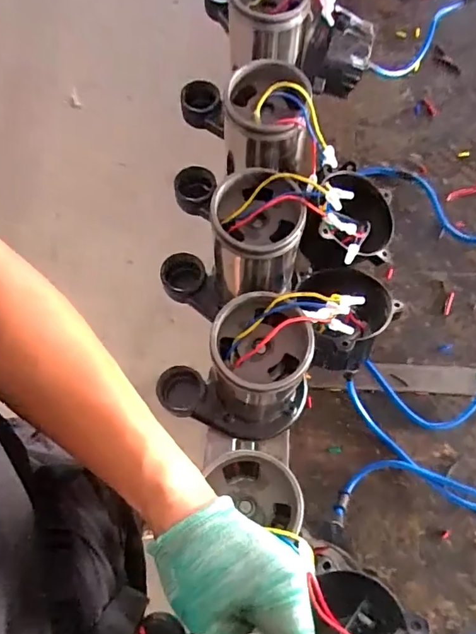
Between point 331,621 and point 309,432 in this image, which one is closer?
point 331,621

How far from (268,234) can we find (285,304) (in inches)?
3.50

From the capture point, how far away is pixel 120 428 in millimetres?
312

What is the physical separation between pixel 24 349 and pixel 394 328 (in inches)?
17.76

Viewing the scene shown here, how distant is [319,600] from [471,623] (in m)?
0.311

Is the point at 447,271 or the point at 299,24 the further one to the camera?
the point at 447,271

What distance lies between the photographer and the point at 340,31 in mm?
600

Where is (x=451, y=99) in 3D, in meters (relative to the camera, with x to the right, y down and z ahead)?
(0.312, -0.312, 0.734)

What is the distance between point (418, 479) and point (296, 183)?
0.357 m

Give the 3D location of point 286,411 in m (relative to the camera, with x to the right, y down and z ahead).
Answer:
(0.054, 0.108, 0.526)

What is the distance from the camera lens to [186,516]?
0.295 metres

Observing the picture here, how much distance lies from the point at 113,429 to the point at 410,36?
83.0 cm

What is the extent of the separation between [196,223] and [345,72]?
46.78 inches

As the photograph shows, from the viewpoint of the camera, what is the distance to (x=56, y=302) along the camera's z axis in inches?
13.91

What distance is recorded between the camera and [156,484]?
0.304 m

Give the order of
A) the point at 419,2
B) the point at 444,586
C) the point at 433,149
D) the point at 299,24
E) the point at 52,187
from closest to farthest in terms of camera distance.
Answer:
1. the point at 444,586
2. the point at 299,24
3. the point at 433,149
4. the point at 419,2
5. the point at 52,187

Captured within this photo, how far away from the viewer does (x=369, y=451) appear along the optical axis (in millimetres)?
558

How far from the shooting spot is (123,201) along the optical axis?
1.721 meters

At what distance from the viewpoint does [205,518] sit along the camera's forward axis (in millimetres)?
294

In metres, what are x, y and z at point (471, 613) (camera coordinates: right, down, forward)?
(0.259, 0.329, 0.492)

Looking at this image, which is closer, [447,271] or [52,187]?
[447,271]

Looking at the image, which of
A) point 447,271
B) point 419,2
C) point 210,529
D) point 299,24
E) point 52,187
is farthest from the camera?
point 52,187

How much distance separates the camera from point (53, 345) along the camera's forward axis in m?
0.332
